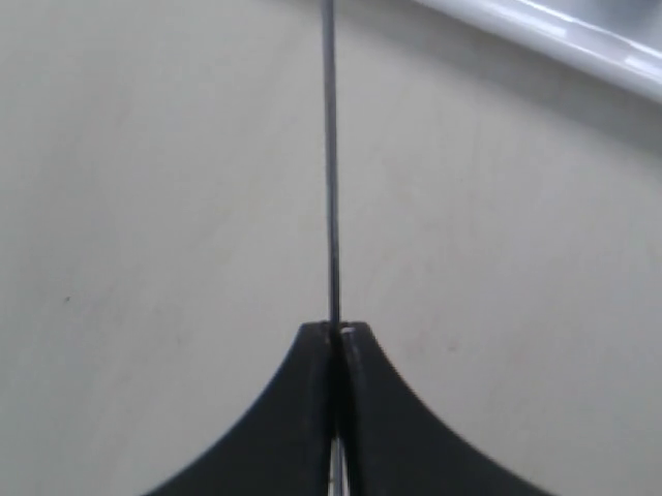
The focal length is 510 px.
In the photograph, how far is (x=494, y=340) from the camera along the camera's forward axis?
0.641 feet

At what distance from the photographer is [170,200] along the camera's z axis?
23.1 cm

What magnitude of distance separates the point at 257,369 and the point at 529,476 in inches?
4.45

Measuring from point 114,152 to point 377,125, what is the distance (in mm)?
124

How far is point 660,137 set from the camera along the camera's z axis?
185 millimetres

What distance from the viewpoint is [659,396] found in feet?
0.596

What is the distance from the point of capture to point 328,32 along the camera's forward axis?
0.705 ft

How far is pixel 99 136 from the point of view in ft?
0.791

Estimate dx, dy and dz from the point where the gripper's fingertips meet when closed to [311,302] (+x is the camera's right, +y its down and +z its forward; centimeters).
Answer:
(-0.9, 0.0, 9.4)

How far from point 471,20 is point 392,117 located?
0.046 meters

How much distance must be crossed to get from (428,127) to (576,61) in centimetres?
5.6

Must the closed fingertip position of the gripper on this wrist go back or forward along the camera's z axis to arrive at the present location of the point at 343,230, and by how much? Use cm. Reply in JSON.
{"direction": "forward", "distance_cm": 9.1}

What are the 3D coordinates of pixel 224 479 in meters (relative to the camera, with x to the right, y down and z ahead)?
(-0.012, 0.030, 0.061)

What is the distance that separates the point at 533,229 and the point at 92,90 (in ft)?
0.676

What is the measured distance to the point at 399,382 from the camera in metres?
0.088

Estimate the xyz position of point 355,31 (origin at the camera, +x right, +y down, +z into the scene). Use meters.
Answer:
(0.011, -0.081, 0.213)

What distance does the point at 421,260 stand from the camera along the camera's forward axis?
0.203 meters

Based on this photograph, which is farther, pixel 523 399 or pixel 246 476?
pixel 523 399

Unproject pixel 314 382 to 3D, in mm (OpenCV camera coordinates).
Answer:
(-2, 27, 88)

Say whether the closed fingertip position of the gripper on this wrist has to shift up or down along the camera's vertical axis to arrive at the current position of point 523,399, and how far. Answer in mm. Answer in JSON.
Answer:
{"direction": "down", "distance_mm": 33}

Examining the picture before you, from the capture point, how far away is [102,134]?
241 mm

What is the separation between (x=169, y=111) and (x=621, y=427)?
222 millimetres

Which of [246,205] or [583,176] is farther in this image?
[246,205]

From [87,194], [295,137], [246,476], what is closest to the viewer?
[246,476]

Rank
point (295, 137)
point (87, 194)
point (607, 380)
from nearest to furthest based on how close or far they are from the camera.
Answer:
point (607, 380), point (295, 137), point (87, 194)

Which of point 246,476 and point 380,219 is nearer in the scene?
point 246,476

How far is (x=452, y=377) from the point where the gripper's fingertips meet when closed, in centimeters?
9.6
